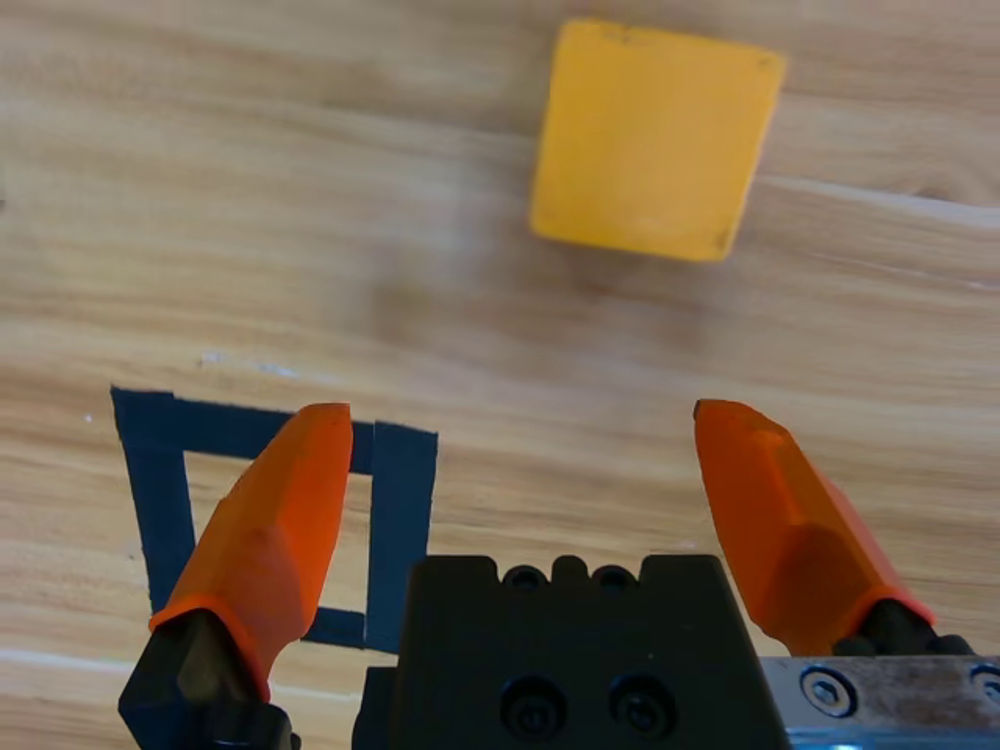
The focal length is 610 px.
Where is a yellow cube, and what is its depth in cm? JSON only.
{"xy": [657, 139], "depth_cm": 14.7}
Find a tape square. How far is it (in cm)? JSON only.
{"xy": [403, 517], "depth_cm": 20.5}
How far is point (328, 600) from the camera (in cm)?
22.5
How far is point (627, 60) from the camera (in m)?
0.140
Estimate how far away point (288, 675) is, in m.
0.245
